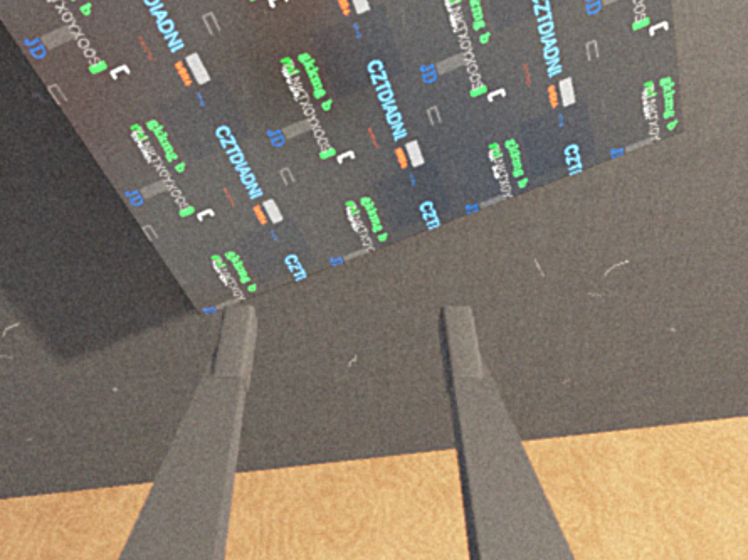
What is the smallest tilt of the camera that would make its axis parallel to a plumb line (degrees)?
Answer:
34
